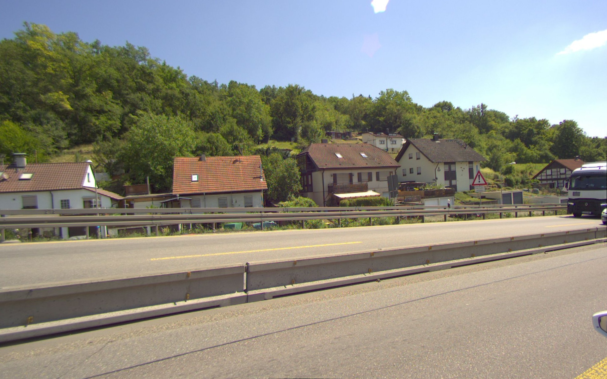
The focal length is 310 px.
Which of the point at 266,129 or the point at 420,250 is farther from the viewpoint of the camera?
the point at 266,129

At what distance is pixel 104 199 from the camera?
33.2 metres

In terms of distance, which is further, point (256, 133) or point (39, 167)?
point (256, 133)

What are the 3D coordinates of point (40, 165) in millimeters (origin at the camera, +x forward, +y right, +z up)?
(33561, -28611, 2782)

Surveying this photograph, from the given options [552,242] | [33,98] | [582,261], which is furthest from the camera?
[33,98]

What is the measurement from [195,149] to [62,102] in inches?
1121

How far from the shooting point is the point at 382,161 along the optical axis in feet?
145

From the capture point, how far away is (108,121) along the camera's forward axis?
196ft

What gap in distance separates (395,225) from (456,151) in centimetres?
5337

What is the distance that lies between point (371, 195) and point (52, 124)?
53.5 m

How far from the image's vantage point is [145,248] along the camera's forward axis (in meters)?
7.84

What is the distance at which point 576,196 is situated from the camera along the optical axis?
2362cm

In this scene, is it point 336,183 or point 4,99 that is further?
point 4,99

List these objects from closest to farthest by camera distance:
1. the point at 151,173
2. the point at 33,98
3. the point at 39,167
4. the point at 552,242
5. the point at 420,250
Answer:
1. the point at 420,250
2. the point at 552,242
3. the point at 39,167
4. the point at 151,173
5. the point at 33,98

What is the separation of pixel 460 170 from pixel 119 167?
59302 mm

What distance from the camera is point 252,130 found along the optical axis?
242 feet

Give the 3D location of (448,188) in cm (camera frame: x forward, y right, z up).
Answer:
(4749, 2178, 50)

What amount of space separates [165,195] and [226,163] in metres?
8.31

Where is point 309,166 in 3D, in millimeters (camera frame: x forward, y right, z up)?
(42560, 516, 3350)

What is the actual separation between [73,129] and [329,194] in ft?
158

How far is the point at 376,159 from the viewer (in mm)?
44154

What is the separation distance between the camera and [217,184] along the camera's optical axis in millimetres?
36490

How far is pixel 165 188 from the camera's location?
43.3 meters
